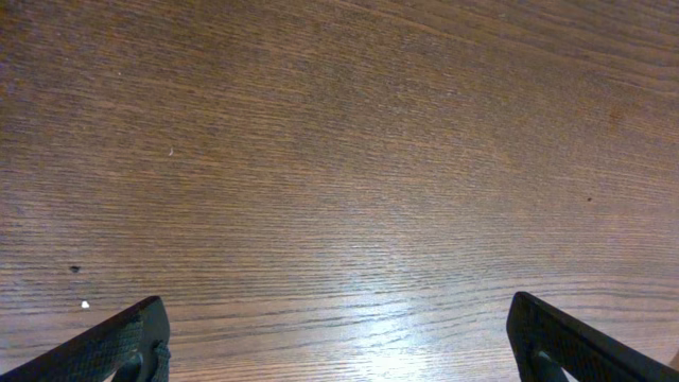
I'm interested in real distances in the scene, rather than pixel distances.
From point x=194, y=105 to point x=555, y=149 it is 7.7 in.
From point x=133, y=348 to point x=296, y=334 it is 4.3 in.
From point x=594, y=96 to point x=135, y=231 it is 10.0 in.
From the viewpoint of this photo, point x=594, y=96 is 7.9 in away.
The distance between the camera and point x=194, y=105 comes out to 5.5 in.
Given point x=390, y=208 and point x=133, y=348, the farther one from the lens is point x=390, y=208.
